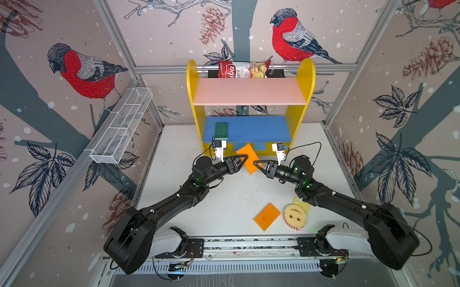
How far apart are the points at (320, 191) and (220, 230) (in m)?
0.479
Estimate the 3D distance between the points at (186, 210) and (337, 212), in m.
0.484
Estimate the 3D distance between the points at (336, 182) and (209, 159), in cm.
74.0
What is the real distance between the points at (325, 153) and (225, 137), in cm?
62.9
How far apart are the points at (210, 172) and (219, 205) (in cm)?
32.7
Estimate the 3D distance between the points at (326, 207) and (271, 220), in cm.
30.9
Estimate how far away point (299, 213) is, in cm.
81.0
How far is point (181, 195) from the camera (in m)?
0.560
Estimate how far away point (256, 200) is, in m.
0.887
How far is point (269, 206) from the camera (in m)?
0.854
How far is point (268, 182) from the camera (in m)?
0.947
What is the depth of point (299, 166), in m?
0.615
